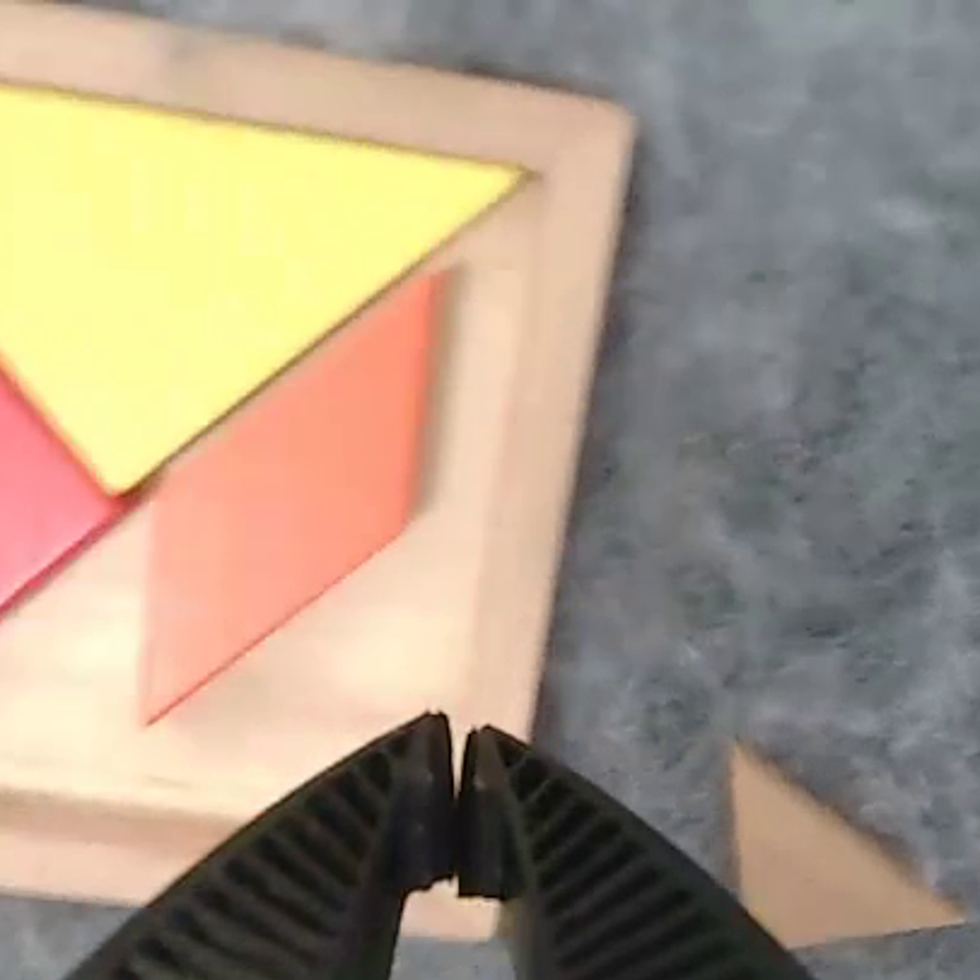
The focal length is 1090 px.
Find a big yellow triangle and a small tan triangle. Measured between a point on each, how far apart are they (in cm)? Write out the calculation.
Big yellow triangle: at (143, 259), depth ≈ 15.2 cm
Small tan triangle: at (819, 882), depth ≈ 17.2 cm
Difference across the image ≈ 13.6 cm
Depth difference = 17.2 - 15.2 = 2.0 cm
Straight-line distance = √(difference across the image² + depth difference²) = √(13.6² + 2.0²) = 13.7 cm
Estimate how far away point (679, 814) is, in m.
0.177
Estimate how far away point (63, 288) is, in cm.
15.2
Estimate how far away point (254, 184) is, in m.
0.152
